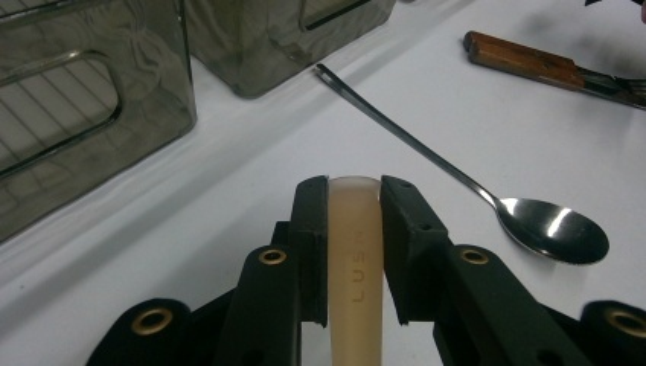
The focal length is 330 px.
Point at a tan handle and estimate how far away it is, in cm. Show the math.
Pixel: (497, 54)
Edge pixels: (465, 45), (583, 78)
Span in pixels = √((583 − 465)² + (78 − 45)²) = 123 px
True span ≈ 10.2 cm
Depth = focal length × true span ÷ span in pixels = 330 × 10.2 ÷ 123 = 27.4 cm
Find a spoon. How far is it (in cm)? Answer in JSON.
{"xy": [555, 232], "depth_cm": 17.2}
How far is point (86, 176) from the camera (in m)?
0.132
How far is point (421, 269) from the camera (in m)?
0.074
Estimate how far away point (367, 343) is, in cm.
8.2
